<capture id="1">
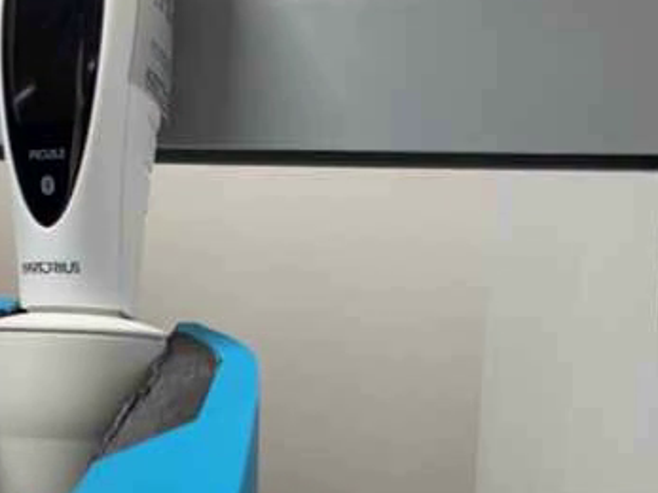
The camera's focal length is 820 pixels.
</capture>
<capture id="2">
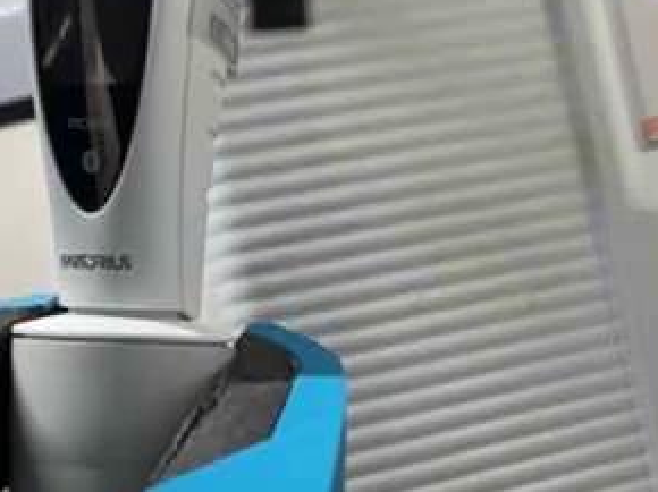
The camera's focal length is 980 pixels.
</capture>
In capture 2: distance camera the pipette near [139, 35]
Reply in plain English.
Looks like 0.124m.
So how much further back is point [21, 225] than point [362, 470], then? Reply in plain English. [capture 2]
by 0.093m
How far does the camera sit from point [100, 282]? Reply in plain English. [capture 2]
Roughly 0.129m.
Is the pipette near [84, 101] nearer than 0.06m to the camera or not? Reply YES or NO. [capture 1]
NO
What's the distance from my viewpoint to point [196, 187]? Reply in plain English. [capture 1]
I'd estimate 0.927m.
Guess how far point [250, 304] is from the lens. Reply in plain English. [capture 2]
Looks like 0.310m.
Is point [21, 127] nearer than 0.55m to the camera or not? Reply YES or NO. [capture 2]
YES
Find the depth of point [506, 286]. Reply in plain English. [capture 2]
Point [506, 286] sits about 0.311m away.
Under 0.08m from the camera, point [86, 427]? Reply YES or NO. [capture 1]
NO
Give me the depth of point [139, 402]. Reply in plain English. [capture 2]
0.122m or so.
